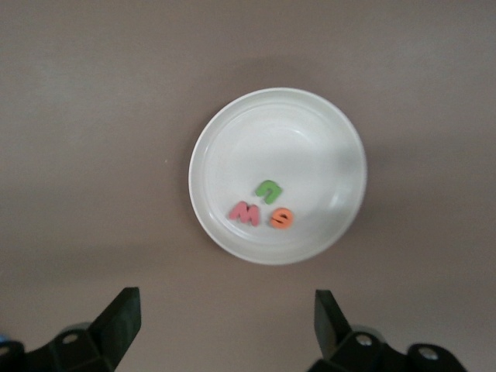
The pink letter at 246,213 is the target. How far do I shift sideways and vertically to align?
Jog 0.9 centimetres right and 0.7 centimetres up.

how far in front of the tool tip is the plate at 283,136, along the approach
Looks like 18.8 centimetres.

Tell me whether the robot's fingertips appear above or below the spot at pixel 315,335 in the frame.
The robot's fingertips appear above the spot at pixel 315,335 in the frame.

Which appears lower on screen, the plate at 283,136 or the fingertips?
The fingertips are lower in the frame.

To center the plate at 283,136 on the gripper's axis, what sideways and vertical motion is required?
Go 5.0 centimetres right and 9.7 centimetres up.

